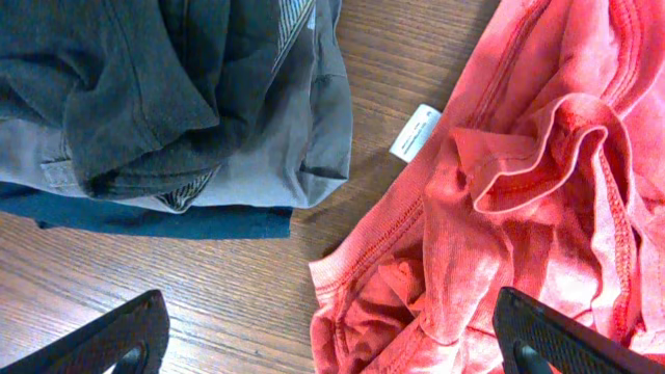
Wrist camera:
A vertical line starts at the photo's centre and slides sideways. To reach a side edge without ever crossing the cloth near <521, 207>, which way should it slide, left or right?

left

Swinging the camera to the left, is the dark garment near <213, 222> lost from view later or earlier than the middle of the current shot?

later

